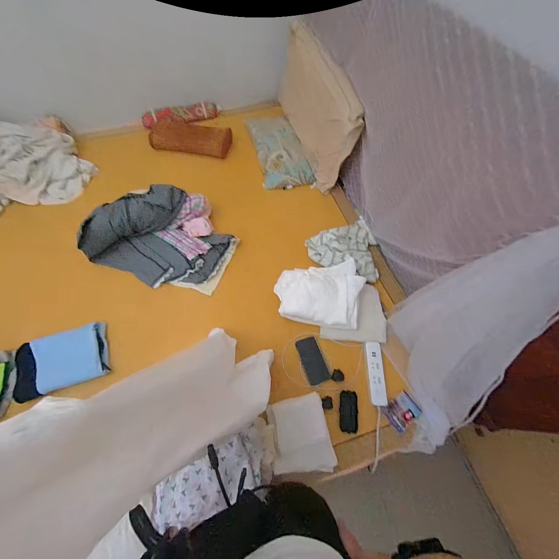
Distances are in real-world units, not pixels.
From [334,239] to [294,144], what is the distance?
1.916 ft

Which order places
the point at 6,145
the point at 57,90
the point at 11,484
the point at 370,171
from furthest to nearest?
the point at 57,90 → the point at 6,145 → the point at 370,171 → the point at 11,484

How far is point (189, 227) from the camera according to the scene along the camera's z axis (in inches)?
39.68

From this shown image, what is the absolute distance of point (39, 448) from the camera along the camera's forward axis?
0.580 ft

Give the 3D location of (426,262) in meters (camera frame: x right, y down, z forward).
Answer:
(0.389, -0.045, 0.652)

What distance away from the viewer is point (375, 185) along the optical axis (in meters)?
0.871

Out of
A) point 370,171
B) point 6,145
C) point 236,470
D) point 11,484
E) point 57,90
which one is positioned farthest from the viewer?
point 57,90

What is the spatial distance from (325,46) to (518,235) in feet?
3.406

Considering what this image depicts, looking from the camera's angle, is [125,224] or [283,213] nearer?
[125,224]

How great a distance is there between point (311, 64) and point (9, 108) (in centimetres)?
138.8

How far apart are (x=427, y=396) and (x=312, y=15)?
1406 millimetres

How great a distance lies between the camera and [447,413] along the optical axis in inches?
26.39

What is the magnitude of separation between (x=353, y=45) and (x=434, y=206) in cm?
74.8

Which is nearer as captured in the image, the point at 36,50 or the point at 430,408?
the point at 430,408

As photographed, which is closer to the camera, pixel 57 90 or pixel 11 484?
pixel 11 484

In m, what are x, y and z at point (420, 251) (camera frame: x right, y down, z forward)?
(0.378, -0.075, 0.658)

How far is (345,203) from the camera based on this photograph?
1.098m

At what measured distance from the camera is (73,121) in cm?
129.7

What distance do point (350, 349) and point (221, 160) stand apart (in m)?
1.107

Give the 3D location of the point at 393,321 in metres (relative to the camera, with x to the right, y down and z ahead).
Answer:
(0.360, 0.132, 0.779)

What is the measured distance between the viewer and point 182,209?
0.994 meters

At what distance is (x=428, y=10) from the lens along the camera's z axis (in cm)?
68.4

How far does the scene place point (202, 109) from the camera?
1347 mm
